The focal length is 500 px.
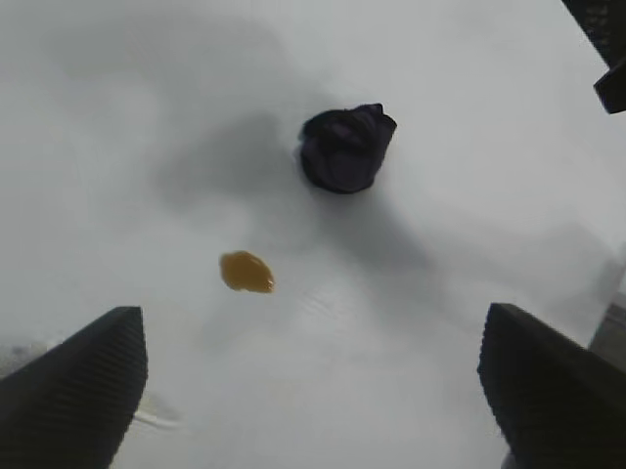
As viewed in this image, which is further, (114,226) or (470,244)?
(470,244)

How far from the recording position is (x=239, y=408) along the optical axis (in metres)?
0.347

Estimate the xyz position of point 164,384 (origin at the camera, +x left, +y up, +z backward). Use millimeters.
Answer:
(100, -106, -329)

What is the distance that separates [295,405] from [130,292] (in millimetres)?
141

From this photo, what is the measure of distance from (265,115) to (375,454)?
0.891 feet

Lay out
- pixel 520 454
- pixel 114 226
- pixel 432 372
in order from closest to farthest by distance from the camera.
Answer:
pixel 520 454
pixel 114 226
pixel 432 372

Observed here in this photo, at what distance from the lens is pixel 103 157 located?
33.5cm

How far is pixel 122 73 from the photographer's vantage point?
0.352 m

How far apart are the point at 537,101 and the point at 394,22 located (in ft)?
0.609

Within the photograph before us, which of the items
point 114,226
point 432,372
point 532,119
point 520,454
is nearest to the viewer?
point 520,454

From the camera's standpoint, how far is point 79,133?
331 mm

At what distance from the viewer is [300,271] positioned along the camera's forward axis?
38.3 centimetres

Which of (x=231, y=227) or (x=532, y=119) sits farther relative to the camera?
(x=532, y=119)

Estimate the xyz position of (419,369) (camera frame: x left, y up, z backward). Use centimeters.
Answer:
(-8.1, -12.1, -41.2)

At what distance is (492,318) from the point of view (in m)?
0.118

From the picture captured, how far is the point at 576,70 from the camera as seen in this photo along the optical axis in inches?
23.23

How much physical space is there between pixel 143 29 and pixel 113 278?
17.9 centimetres

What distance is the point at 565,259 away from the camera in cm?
51.5

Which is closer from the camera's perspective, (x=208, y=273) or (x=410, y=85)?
(x=208, y=273)

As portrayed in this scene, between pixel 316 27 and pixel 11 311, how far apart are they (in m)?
0.316

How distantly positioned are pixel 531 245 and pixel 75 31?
431 mm

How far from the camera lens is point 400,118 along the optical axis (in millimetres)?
458

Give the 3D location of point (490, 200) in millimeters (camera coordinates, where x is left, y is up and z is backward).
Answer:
(-164, 20, -487)
